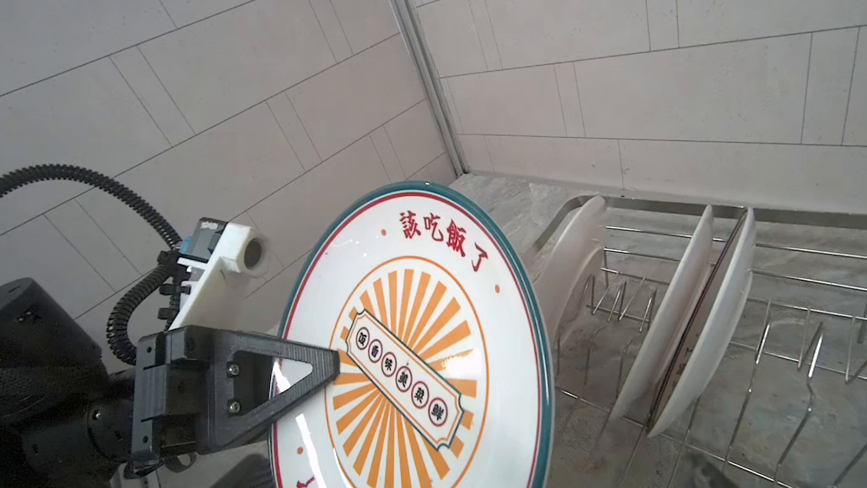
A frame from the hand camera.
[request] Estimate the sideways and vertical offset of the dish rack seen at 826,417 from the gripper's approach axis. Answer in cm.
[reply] It's 29.7 centimeters to the right and 18.3 centimeters down.
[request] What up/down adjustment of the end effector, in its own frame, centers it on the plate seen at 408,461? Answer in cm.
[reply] The gripper's vertical error to the plate seen at 408,461, expressed in its own frame, is 10.0 centimeters down.
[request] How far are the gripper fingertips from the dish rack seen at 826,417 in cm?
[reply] approx 39.1 centimeters
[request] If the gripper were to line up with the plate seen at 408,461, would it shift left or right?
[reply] Left!
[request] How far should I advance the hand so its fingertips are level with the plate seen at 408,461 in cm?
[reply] 8.0 centimeters more.
